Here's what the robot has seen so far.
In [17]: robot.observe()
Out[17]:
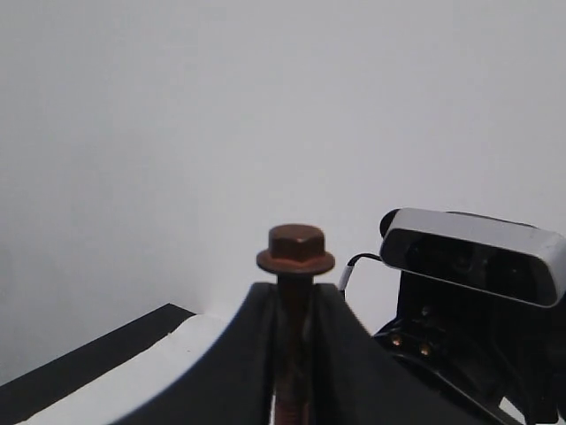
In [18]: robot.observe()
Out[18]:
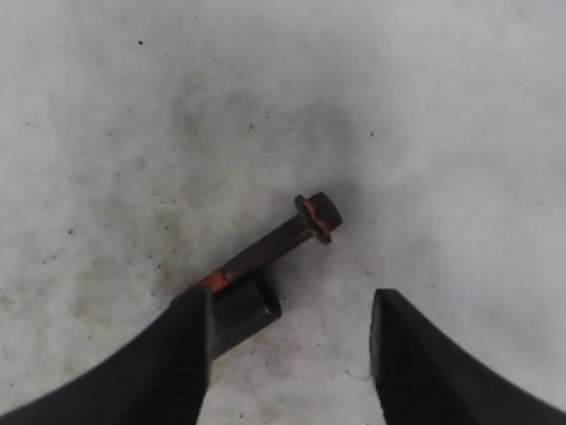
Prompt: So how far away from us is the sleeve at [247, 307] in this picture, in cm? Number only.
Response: 15.4

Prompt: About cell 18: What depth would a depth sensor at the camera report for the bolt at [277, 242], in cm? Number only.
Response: 15.6

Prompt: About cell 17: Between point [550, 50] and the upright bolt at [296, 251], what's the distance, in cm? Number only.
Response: 53.7

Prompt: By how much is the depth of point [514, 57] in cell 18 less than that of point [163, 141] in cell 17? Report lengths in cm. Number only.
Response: 60.7

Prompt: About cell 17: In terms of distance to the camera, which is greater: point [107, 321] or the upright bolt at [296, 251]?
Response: point [107, 321]

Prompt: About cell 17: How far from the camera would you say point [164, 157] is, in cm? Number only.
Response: 76.4

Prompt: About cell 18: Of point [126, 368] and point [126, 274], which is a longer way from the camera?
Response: point [126, 274]

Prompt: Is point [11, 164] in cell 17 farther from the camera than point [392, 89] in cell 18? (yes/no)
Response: yes

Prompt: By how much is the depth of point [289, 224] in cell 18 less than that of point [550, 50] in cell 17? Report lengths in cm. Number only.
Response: 35.4

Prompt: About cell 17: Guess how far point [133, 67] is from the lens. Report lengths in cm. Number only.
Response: 76.2

